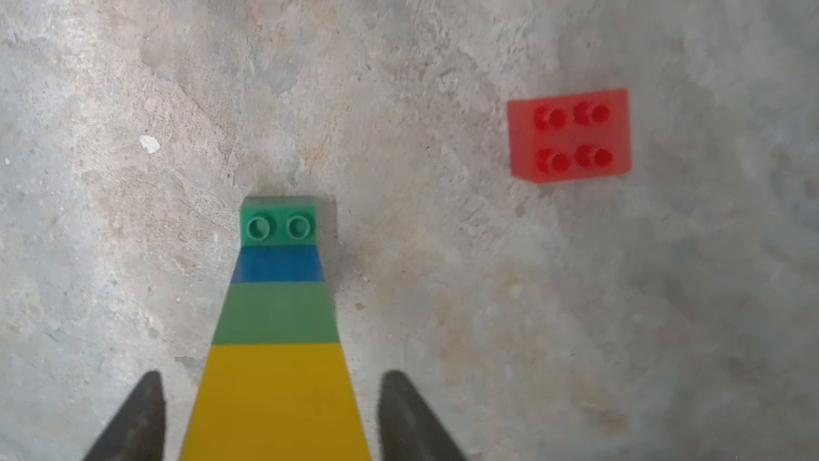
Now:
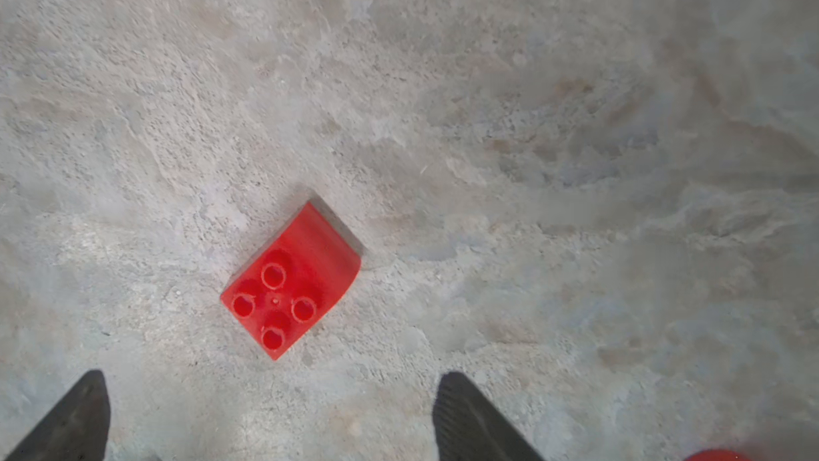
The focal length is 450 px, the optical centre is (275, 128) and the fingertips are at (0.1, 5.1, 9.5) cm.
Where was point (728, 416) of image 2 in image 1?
out of view
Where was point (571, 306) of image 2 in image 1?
[739, 311]
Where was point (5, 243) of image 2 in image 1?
out of view
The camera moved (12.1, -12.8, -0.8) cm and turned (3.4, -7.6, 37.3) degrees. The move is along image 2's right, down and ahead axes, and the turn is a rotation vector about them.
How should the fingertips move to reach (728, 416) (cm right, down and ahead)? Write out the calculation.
Same point in image 1: out of view, so can't triangulate
Depth: about 17.2 cm
Right of the camera: about 17.4 cm
Down from the camera: about 10.2 cm
From the fingertips = (right, down, depth) - fingertips = (17.4, 10.2, 17.2) - (0.1, 5.1, 9.5) = (17.3, 5.1, 7.7) cm
Would the fingertips close on that exact spot? no
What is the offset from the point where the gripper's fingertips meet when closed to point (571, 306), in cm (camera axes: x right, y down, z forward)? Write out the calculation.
Same point in image 1: (739, 311)
Lens distortion: small
Without the rotation = (739, 311) rotated by (-3.4, 7.6, -37.3) degrees = (914, -27)
Shift in x = 914 - 571 = 343 px
Pixels from centre = 914 - 275 = 639 px
Depth = (focal length * move right - pixels from centre * move ahead) / shift = (450 * 12.1 - 639 * (-0.8)) / 343 = (5445 - (-511.2)) / 343 = 5956.2 / 343 = 17.4 cm
Right of the camera: about 11.5 cm
Down from the camera: about 6.4 cm
From the fingertips = (right, down, depth) - fingertips = (11.5, 6.4, 17.4) - (0.1, 5.1, 9.5) = (11.4, 1.3, 7.9) cm
Would the fingertips close on that exact spot? no
